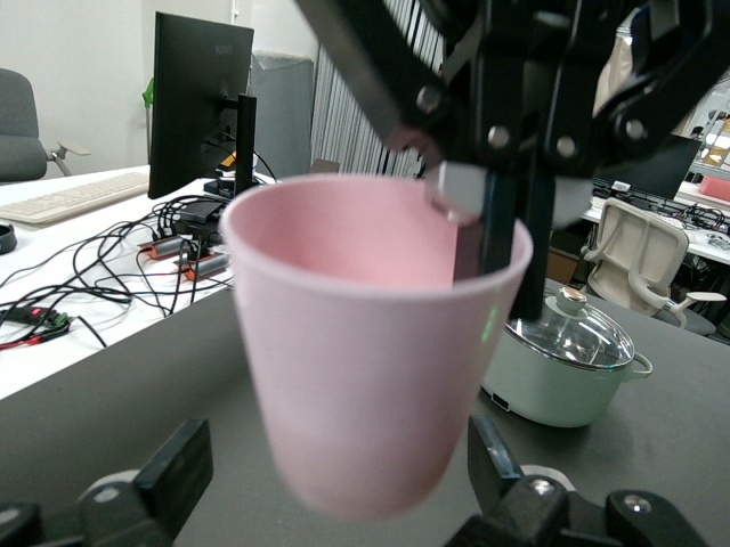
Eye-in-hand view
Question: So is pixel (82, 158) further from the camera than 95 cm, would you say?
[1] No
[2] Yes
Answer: [2]

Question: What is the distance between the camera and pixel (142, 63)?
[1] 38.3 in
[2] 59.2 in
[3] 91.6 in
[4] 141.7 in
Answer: [3]

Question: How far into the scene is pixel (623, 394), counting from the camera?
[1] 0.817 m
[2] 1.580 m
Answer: [1]

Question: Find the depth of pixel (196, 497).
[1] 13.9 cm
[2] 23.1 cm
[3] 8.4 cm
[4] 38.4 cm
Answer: [1]

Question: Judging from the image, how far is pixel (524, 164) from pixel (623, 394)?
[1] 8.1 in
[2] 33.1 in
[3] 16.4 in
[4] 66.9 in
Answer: [2]

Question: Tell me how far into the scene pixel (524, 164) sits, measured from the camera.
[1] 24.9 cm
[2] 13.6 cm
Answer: [2]

